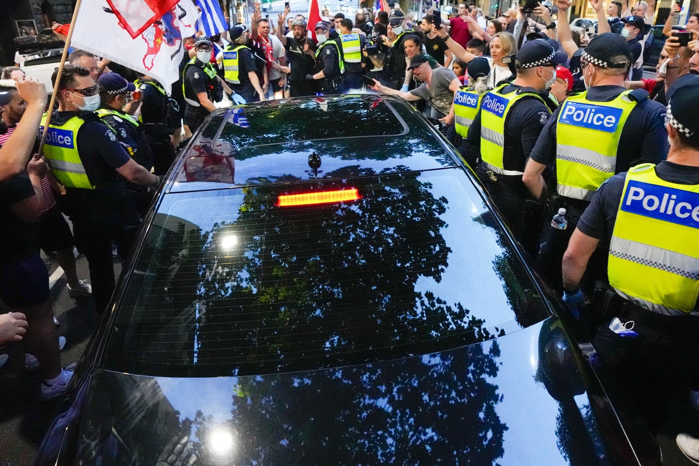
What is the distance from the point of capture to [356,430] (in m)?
1.56

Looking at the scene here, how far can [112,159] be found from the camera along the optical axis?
138 inches

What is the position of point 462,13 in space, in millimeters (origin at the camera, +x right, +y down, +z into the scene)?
(2249, -4352, 10460)

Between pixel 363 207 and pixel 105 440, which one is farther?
pixel 363 207

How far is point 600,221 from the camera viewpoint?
2.39m

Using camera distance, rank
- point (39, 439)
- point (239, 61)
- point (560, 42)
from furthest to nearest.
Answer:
point (239, 61), point (560, 42), point (39, 439)

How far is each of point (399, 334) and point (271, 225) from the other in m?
0.71

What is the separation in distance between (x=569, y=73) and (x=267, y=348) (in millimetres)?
5043

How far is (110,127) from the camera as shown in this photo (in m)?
3.59

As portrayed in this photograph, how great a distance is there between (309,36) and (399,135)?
1026cm

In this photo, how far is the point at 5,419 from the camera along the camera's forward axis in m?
3.27

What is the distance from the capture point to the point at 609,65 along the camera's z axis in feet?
10.4

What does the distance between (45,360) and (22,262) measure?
2.21ft

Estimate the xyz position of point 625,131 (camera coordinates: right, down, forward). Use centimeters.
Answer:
(161, -59, 307)

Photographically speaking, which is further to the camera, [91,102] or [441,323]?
[91,102]

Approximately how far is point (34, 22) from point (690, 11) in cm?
2394

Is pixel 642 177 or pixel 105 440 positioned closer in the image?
pixel 105 440

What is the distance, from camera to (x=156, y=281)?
6.73 feet

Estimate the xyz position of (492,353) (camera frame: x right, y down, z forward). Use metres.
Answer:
(0.48, 0.41, 1.78)

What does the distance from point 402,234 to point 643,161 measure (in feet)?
5.88

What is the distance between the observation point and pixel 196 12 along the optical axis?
5044mm

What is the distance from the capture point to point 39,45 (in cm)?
1610

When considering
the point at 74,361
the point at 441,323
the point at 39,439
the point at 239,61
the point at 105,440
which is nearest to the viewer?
the point at 105,440
